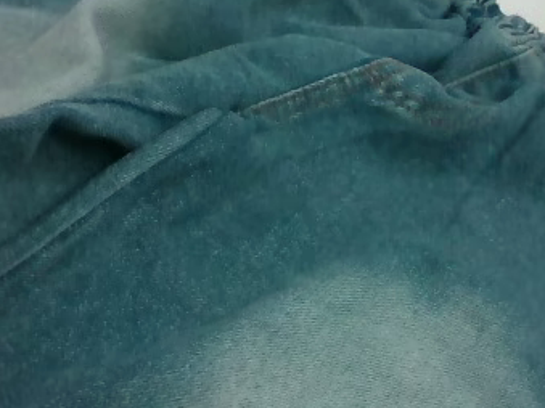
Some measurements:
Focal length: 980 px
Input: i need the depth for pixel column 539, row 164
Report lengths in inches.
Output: I'd say 15.3 in.
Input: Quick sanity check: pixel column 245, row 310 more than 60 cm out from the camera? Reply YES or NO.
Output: NO.
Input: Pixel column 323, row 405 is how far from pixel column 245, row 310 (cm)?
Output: Estimated: 3.5 cm.
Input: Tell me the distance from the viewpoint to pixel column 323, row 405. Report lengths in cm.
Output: About 26.8 cm.
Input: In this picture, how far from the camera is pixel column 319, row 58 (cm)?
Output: Approximately 36.3 cm.
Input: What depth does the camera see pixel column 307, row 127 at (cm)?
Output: Roughly 35.0 cm.
